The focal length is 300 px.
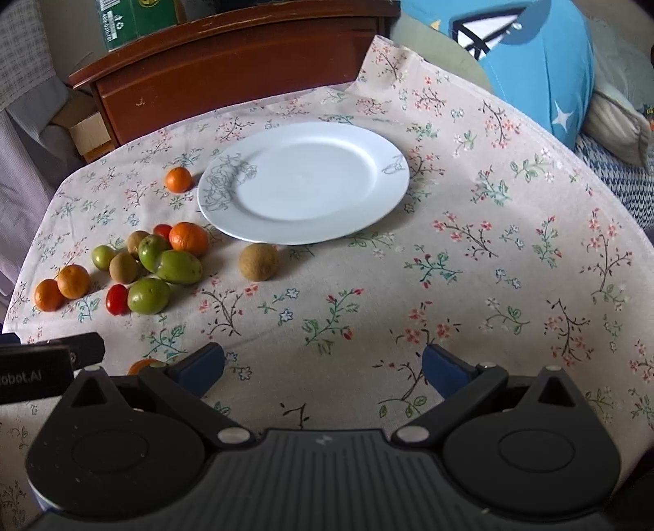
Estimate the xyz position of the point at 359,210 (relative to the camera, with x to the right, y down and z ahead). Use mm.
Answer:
(30, -53, 246)

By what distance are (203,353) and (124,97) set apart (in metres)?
0.436

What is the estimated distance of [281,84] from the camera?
15.48 inches

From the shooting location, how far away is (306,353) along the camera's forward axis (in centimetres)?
18.2

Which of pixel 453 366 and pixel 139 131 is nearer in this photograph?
pixel 453 366

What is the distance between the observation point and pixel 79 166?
471mm

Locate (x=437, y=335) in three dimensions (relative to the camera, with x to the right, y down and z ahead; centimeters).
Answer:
(7.2, 3.9, 18.1)

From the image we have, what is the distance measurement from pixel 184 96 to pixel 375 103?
28.4 centimetres

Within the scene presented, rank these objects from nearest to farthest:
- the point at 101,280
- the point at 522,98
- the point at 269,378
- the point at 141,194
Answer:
the point at 269,378 → the point at 522,98 → the point at 101,280 → the point at 141,194

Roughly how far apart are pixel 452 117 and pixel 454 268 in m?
0.202

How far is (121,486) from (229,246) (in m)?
0.222

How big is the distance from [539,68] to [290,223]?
263 mm

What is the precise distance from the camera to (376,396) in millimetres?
162

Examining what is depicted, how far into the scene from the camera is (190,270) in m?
0.211

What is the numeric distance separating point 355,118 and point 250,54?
183 millimetres

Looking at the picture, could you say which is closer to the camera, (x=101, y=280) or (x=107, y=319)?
(x=107, y=319)

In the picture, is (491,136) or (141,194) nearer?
(491,136)

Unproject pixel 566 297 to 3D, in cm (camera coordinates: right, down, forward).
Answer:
(19.4, 1.8, 18.6)

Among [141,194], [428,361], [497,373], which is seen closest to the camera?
[497,373]

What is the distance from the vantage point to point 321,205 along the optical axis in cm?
25.9

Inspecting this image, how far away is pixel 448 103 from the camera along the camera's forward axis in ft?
0.953

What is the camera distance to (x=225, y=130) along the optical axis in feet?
1.203

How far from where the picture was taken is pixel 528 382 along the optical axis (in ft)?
0.234
